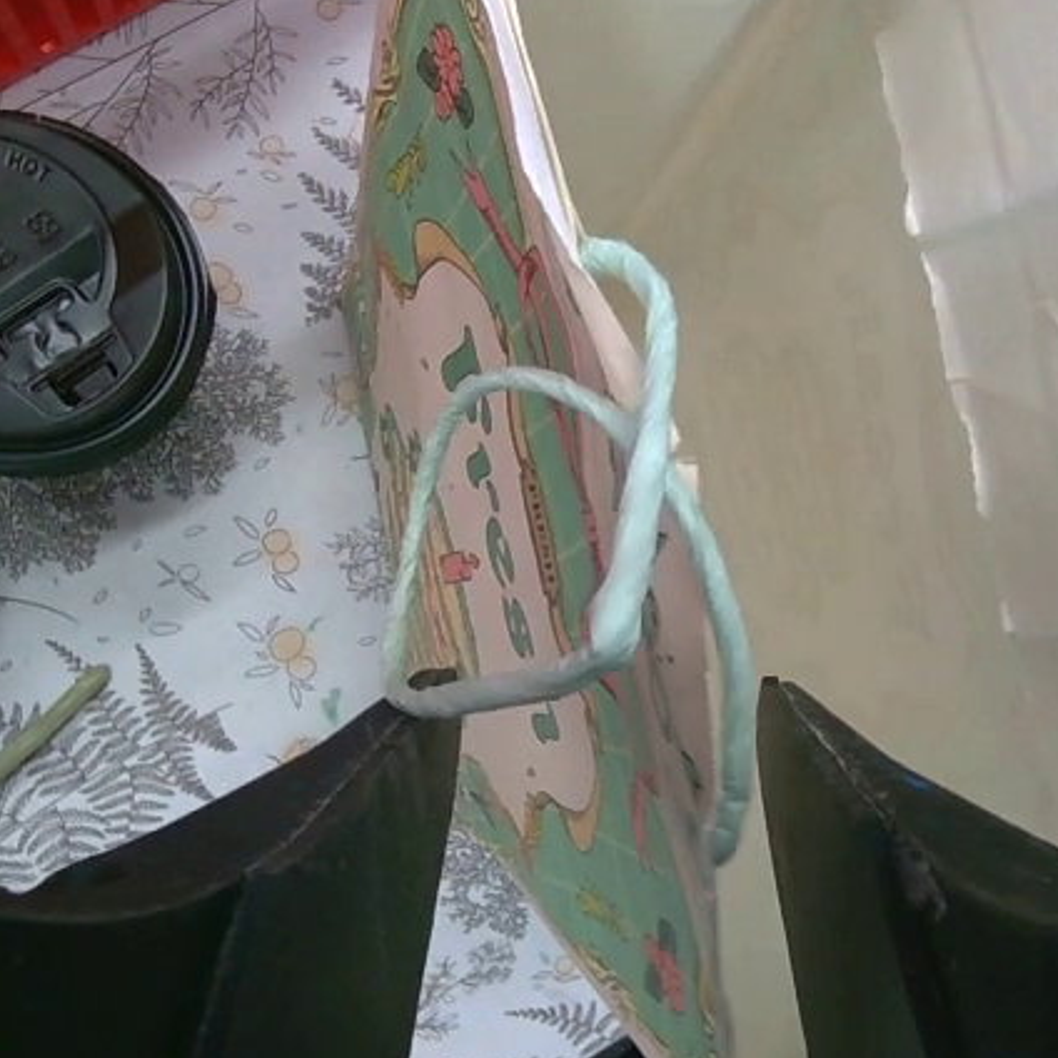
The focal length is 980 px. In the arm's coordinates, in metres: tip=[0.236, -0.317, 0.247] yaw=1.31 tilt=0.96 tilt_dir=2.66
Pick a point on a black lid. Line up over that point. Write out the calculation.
Black lid: at (13, 285)
Where the gripper would land: (607, 698)
Error right in the picture ≈ -0.116 m
Error up in the picture ≈ 0.093 m
Picture right, in the arm's axes = (cos(yaw), sin(yaw)) = (cos(1.31), sin(1.31)) = (0.258, 0.966)
Picture up, in the arm's axes = (-sin(yaw), cos(yaw)) = (-0.966, 0.258)
Move = error right · picture right + error up · picture up = -0.116 · (0.258, 0.966) + 0.093 · (-0.966, 0.258) = (-0.120, -0.088) m
New position = tip + move = (0.236, -0.317) + (-0.120, -0.088) = (0.116, -0.405) m
Distance to move = √((-0.120)² + (-0.088)²) = 0.149 m
Lined up already (within 0.02 m)? 0.149 ≥ 0.02, so no
